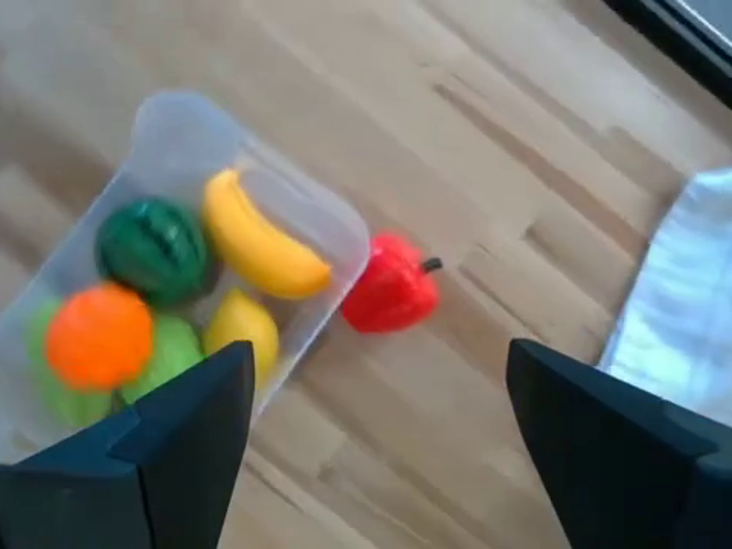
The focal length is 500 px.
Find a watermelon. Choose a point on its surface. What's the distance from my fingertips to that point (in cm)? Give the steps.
Where the fingertips would meet: pixel (384, 360), depth ~ 10.9 cm
Watermelon: pixel (151, 247), depth ~ 29.1 cm
Ahead = object depth - fingertip depth = 29.1 - 10.9 = 18.2 cm
Right of the fingertips ~ -11.9 cm
Down from the fingertips ~ -3.5 cm
Straight-line distance = sqrt(ahead**2 + right**2 + down**2) = sqrt(18.2**2 + (-11.9)**2 + (-3.5)**2) = 22.0 cm
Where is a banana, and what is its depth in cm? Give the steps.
Pixel: (263, 235)
Edge pixels: (204, 188), (307, 296)
Size in the image = sqrt((307 - 204)**2 + (296 - 188)**2) = 149 px
Real size ~ 9.4 cm
Distance from the camera = focal length * real size / size in the image = 500 * 9.4 / 149 = 31.5 cm
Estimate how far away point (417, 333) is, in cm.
35.7
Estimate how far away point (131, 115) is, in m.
0.331
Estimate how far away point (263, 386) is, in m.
0.325
